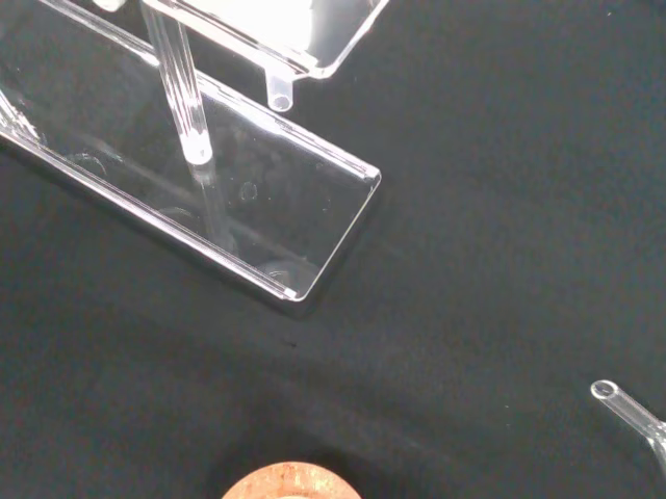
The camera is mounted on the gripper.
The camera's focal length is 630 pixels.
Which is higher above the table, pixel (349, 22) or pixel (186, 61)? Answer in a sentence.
The one that's higher is pixel (349, 22).
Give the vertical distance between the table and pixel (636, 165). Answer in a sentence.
Measured up from the table, pixel (636, 165) is at 0.0 inches.
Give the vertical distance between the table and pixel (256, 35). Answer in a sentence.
Measured up from the table, pixel (256, 35) is at 7.2 inches.
